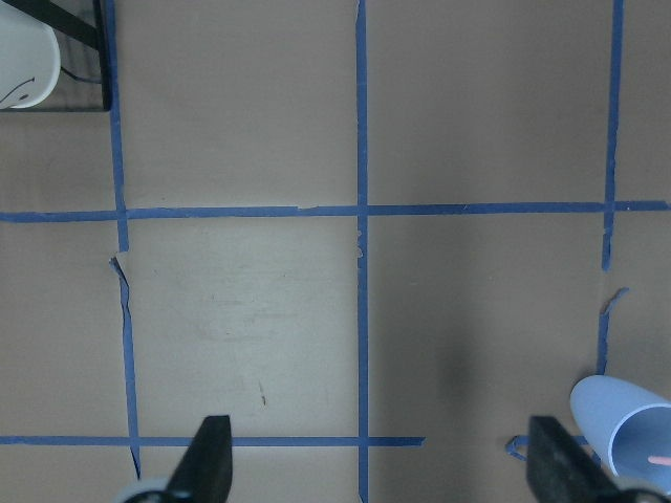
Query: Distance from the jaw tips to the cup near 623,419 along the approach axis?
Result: 0.222 metres
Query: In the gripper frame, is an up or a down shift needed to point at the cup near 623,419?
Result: down
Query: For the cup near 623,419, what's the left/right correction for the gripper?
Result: right: 0.215 metres
